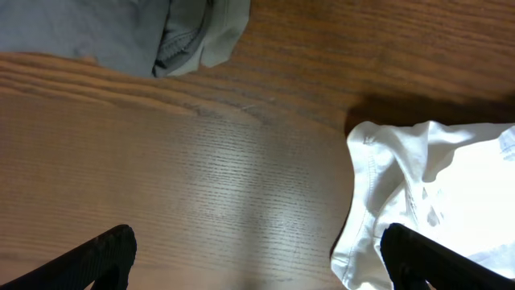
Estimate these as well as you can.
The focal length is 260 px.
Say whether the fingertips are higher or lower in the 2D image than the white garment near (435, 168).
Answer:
lower
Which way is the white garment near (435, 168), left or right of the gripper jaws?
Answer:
right
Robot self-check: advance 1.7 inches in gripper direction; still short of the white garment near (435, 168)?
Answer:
yes
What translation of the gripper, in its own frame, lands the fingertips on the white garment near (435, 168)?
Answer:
right: 5.6 inches, then down: 1.4 inches, then forward: 4.3 inches
